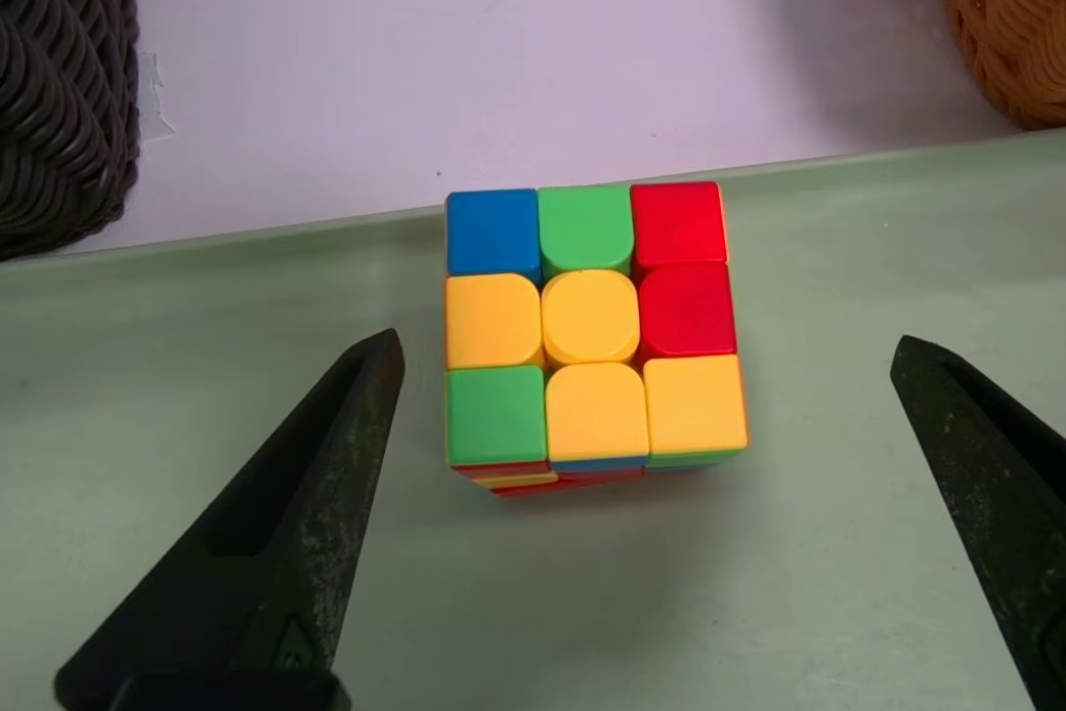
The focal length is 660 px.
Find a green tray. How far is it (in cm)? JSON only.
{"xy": [844, 465], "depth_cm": 17.5}
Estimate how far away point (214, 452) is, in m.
0.174
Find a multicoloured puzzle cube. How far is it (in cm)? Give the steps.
Pixel: (592, 332)
Edges: (446, 345), (735, 332)
Size in pixels = sqrt((735 - 446)^2 + (345 - 332)^2) = 289 px
Physical size ≈ 5.5 cm
Distance from the camera = focal length * physical size / size in pixels = 660 * 5.5 / 289 = 12.6 cm
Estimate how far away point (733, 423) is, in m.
0.122
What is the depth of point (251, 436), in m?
0.176
